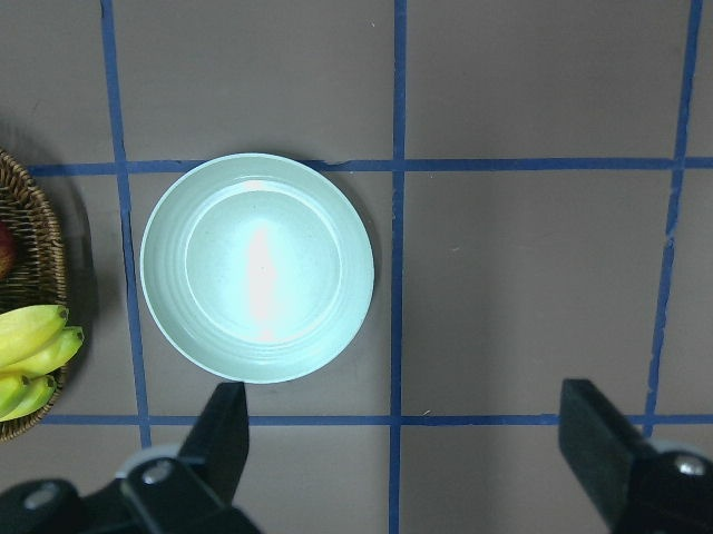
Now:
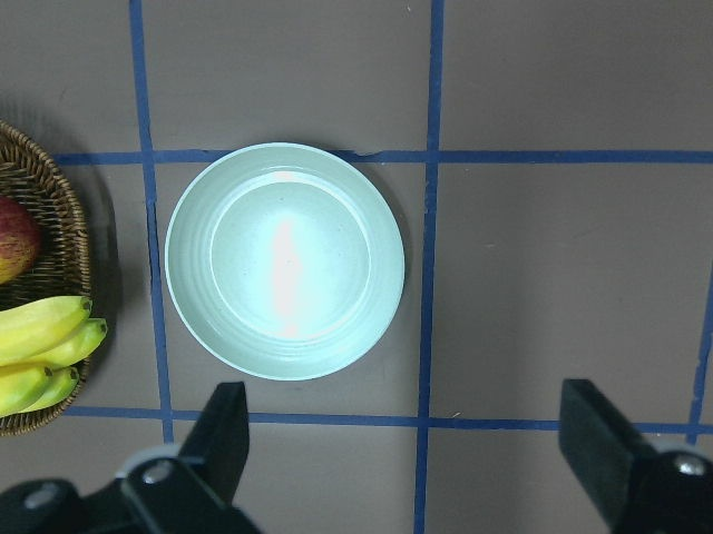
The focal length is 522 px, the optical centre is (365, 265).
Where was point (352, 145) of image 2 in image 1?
[321, 154]
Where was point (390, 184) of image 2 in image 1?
[359, 191]
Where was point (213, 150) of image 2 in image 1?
[186, 161]
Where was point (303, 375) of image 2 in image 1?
[278, 378]
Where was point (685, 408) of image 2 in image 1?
[641, 400]
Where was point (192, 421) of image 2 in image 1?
[171, 425]
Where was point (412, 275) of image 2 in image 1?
[382, 279]
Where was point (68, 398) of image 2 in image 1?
[45, 406]
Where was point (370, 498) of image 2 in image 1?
[345, 496]
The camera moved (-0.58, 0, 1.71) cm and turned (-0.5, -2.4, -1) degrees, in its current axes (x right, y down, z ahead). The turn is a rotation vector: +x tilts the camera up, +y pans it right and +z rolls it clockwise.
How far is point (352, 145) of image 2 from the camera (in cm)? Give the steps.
Match in image 1: (321, 154)
Lens distortion: small
Corrected for the turn = (321, 154) rotated by (0.5, 2.4, 1) degrees = (345, 149)
Disparity in x = 345 - 352 = -7 px, too small to triangulate
Depth by eye: about 42.3 cm
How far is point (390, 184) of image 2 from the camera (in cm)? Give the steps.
Match in image 1: (359, 191)
Lens distortion: small
Corrected for the turn = (359, 191) rotated by (0.5, 2.4, 1) degrees = (382, 186)
Disparity in x = 382 - 390 = -8 px, too small to triangulate
Depth by eye: about 42.7 cm
